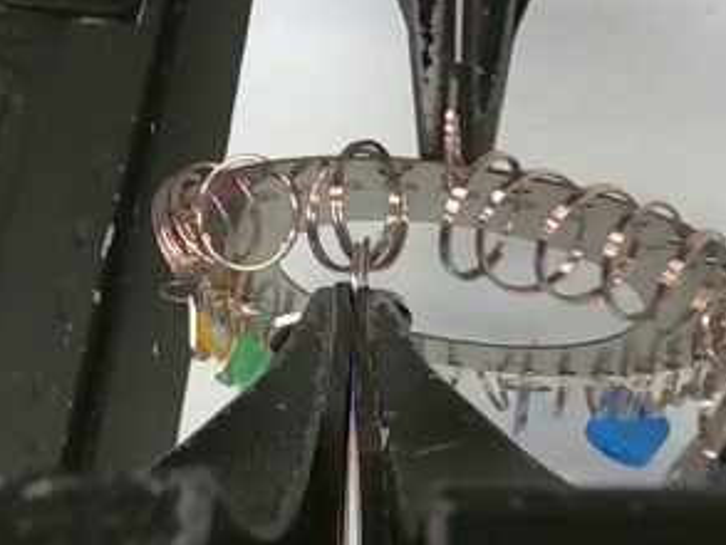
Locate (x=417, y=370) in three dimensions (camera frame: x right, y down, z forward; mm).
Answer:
(6, 11, 108)

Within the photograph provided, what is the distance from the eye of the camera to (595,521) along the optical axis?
0.112ft

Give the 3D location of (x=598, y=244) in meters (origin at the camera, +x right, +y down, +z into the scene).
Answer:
(0.043, -0.005, 0.177)

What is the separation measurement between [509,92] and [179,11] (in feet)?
0.525

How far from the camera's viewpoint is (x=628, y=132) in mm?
427

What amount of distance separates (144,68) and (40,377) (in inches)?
5.66

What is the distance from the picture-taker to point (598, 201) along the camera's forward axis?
175mm

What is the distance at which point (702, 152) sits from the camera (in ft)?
1.391

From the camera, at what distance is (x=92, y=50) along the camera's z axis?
1.421 feet

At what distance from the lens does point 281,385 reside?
4.05 inches

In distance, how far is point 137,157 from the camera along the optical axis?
42.2 centimetres

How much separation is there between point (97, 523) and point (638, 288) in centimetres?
16.2

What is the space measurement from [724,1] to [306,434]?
42.6 cm

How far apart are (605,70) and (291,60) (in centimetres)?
14.4

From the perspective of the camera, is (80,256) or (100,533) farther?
(80,256)

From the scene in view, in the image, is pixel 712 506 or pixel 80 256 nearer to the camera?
pixel 712 506

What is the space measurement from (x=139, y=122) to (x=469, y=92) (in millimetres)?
284

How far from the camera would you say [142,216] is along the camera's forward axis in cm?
41.6

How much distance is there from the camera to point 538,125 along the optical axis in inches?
16.86

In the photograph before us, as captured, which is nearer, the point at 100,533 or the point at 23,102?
the point at 100,533

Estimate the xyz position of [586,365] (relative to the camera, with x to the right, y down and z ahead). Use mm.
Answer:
(49, 20, 216)
